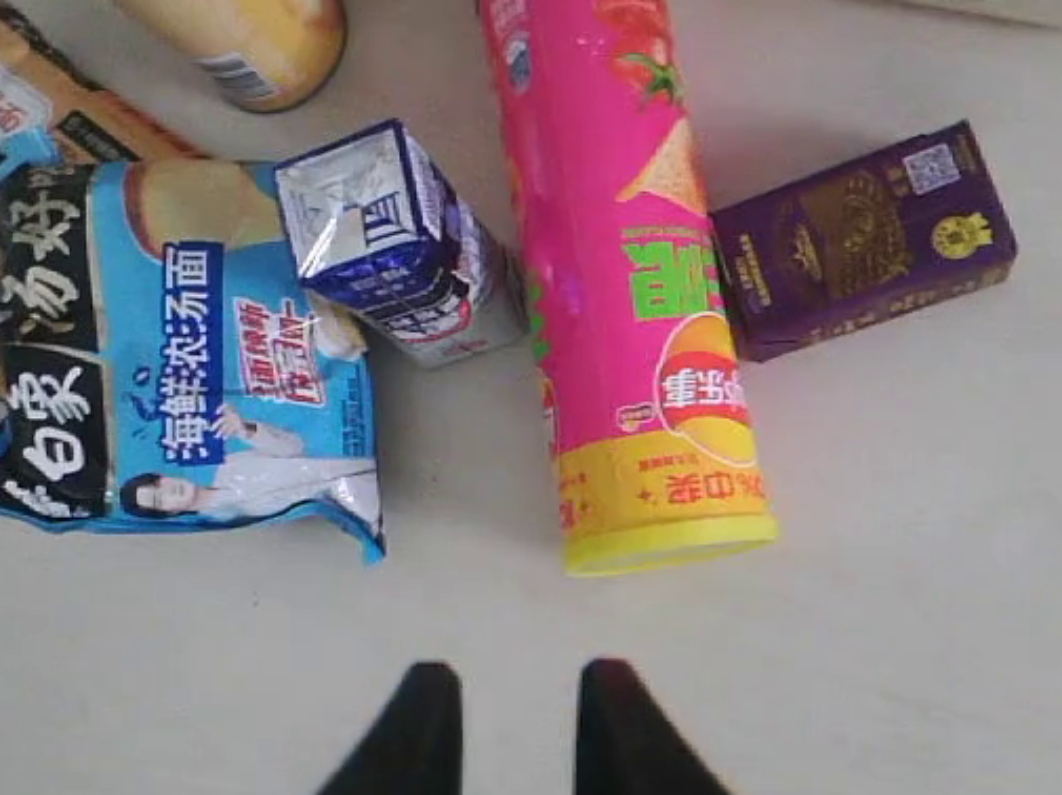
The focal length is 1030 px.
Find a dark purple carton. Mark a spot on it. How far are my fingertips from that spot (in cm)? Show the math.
Where the fingertips would meet: at (516, 732), depth ≈ 12.0 cm
Dark purple carton: at (896, 230), depth ≈ 33.5 cm
Ahead = object depth - fingertip depth = 33.5 - 12.0 = 21.5 cm
Right of the fingertips ≈ 12.1 cm
Down from the fingertips ≈ -10.5 cm
Distance = √(ahead² + right² + down²) = √(21.5² + 12.1² + (-10.5)²) = 26.8 cm
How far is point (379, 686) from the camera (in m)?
0.40
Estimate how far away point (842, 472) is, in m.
0.36
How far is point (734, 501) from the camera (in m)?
0.31
